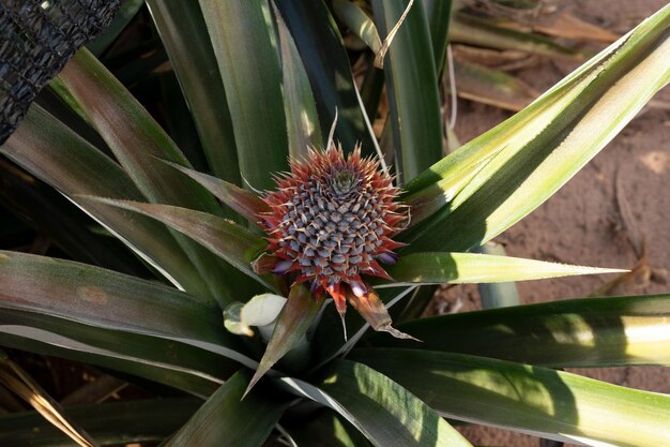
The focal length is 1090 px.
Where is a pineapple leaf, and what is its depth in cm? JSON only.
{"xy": [141, 154], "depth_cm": 73.6}
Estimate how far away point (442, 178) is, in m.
0.71
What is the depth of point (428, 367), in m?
0.76
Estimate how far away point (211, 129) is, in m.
0.83
